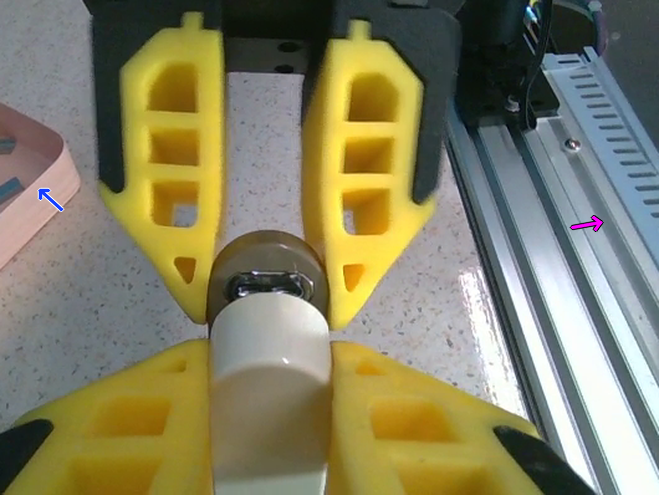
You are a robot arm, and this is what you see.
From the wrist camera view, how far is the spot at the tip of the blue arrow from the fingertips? about 294 millimetres
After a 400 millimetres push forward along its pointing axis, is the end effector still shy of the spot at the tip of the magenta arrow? no
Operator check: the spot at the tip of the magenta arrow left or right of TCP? right
